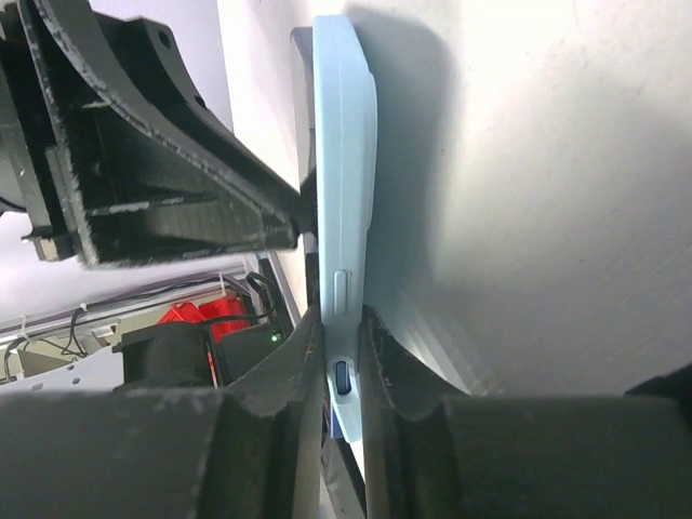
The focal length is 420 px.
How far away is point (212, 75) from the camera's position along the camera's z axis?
0.512 meters

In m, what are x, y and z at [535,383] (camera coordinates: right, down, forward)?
(0.041, 0.026, 0.091)

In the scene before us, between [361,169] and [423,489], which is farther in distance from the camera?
[361,169]

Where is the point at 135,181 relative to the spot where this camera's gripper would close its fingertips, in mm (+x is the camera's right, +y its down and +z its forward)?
(-82, -51, 16)

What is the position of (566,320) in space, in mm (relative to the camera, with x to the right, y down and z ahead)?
(41, 10, 78)

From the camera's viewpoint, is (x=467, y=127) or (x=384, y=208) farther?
(x=384, y=208)

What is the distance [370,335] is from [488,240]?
39 millimetres

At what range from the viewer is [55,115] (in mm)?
147

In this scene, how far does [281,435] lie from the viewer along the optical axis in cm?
4.6

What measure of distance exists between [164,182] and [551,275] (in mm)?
143

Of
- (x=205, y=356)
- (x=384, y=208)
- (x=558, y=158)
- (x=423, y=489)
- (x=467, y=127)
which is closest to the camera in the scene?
(x=423, y=489)

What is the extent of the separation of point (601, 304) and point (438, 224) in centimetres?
5.1

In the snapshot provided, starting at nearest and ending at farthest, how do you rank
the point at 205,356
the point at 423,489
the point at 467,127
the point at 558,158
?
1. the point at 423,489
2. the point at 558,158
3. the point at 467,127
4. the point at 205,356

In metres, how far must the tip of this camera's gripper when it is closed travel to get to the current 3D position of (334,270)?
0.044

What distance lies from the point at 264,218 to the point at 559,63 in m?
0.118

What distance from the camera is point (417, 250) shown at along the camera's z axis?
0.129 m

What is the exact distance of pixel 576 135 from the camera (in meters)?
0.067

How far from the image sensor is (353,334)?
0.123 meters

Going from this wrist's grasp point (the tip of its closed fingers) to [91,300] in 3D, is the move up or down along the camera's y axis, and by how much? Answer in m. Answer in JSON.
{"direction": "down", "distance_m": 0.041}

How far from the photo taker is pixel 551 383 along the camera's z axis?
0.283ft

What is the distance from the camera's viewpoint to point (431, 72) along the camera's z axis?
99mm

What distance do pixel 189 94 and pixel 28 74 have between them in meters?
0.059

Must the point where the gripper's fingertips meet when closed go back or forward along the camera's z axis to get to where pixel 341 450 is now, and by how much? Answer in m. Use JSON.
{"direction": "forward", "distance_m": 0.177}

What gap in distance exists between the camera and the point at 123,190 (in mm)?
167

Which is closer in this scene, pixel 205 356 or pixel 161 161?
pixel 161 161

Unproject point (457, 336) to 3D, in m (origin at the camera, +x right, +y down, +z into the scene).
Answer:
(0.031, 0.020, 0.118)

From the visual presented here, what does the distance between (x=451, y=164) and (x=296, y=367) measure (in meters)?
0.059
